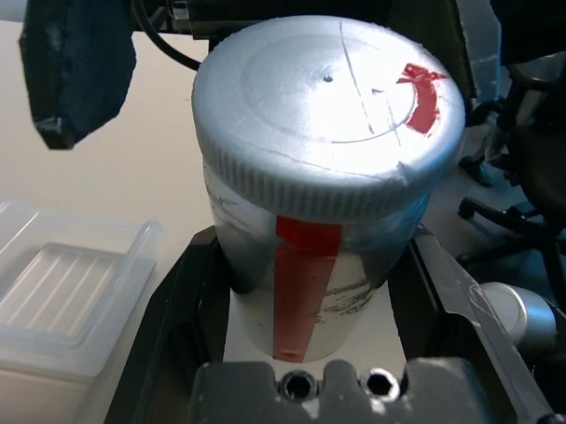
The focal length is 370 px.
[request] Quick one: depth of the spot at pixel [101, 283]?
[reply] 23.9 cm
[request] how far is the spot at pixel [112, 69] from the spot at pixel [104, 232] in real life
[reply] 20.3 cm
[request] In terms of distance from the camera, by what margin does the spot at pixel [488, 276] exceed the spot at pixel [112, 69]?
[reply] 111.0 cm
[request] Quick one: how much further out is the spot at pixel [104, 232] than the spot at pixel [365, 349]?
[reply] 4.0 cm
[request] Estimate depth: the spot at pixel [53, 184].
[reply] 30.8 cm
